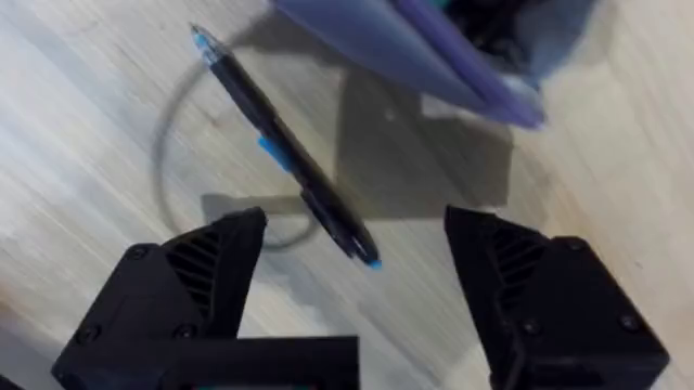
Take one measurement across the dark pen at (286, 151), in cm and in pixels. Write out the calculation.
True span: about 15.2 cm
Opposite edges: (191, 27), (375, 268)
Span in pixels = sqrt((375 - 191)^2 + (268 - 27)^2) = 303 px
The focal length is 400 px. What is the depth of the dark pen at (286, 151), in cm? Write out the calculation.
Depth = focal length * true span / span in pixels = 400 * 15.2 / 303 = 20.1 cm
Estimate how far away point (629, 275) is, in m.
0.230
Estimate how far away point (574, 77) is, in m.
0.188
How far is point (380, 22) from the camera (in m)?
0.097
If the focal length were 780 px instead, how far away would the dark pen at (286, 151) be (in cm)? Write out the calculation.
Depth = focal length * true span / span in pixels = 780 * 15.2 / 303 = 39.1 cm
